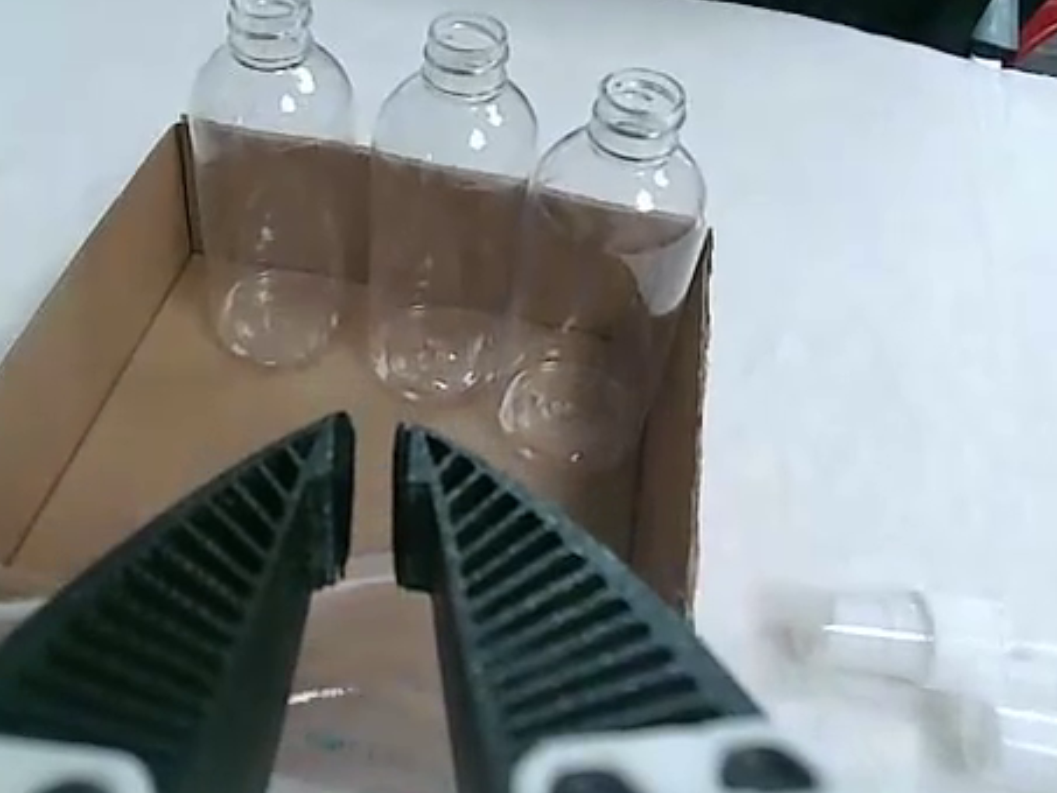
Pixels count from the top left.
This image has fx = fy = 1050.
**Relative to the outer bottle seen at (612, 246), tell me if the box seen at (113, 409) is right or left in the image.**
left

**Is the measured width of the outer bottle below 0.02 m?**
no

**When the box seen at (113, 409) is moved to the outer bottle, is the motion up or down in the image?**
up

